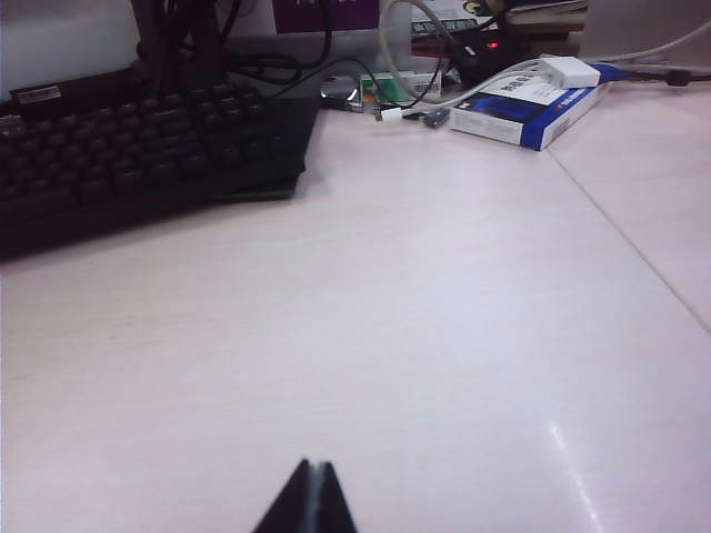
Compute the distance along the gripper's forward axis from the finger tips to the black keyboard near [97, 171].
I'd say 0.293 m.
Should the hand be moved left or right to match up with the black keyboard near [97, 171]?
Easy: left.
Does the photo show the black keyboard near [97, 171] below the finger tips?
No.
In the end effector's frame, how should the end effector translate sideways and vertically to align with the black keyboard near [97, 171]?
It's 0.190 m to the left and 0.039 m down.
